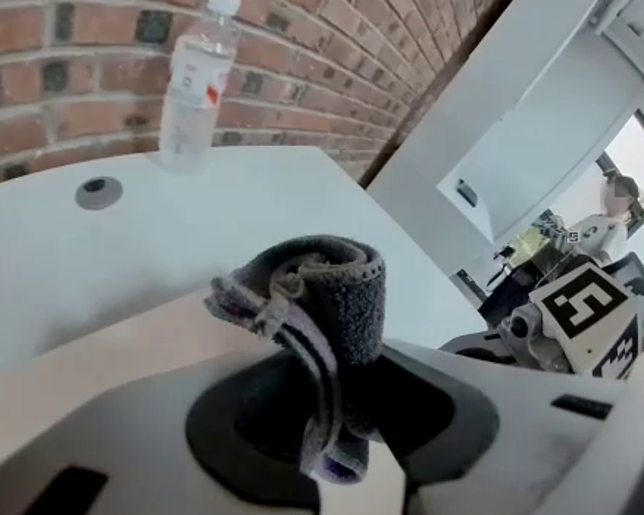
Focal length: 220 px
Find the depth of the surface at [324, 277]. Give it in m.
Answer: 0.08 m
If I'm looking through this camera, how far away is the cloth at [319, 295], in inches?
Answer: 3 in
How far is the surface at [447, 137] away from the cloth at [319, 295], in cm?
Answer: 97 cm
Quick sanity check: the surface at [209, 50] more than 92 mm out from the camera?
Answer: yes
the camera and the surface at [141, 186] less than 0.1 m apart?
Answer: no
